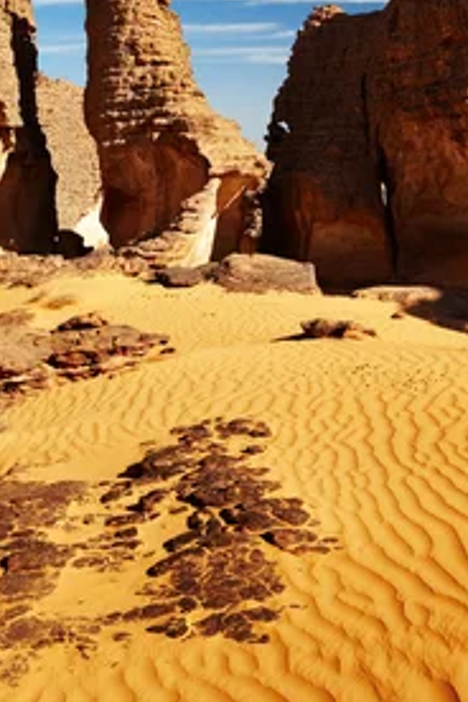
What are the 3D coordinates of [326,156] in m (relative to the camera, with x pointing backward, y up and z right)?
(-20.79, 5.08, 2.42)

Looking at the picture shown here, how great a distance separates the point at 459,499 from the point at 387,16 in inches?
671

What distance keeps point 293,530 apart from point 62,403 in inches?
203

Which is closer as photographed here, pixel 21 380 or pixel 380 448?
pixel 380 448

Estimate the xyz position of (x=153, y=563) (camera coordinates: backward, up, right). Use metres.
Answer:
(-5.40, -1.34, -0.50)

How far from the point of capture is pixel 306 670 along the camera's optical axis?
3.99 metres

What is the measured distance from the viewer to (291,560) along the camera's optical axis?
16.9ft

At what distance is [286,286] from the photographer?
1640 cm

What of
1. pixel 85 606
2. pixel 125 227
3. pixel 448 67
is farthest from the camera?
pixel 125 227

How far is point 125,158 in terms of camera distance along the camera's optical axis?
20197 mm

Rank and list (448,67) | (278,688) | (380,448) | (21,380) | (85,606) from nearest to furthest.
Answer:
1. (278,688)
2. (85,606)
3. (380,448)
4. (21,380)
5. (448,67)

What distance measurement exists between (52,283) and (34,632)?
489 inches

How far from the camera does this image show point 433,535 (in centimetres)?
505

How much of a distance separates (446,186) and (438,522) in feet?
48.2

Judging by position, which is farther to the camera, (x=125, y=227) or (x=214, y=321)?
(x=125, y=227)

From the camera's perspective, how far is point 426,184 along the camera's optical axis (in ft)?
62.0

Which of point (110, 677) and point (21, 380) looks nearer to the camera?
point (110, 677)

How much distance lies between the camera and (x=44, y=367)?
10.8 metres

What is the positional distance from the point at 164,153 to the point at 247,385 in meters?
11.6

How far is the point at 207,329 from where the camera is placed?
43.9ft

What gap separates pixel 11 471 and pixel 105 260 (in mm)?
11019

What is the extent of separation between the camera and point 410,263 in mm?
19747

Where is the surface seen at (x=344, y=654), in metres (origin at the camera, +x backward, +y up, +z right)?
(-4.04, -1.46, 0.54)
